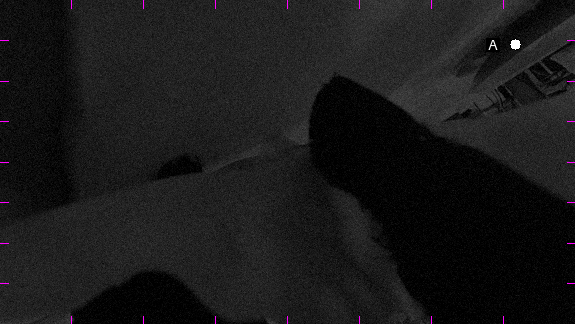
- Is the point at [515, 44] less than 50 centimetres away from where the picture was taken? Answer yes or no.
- Yes
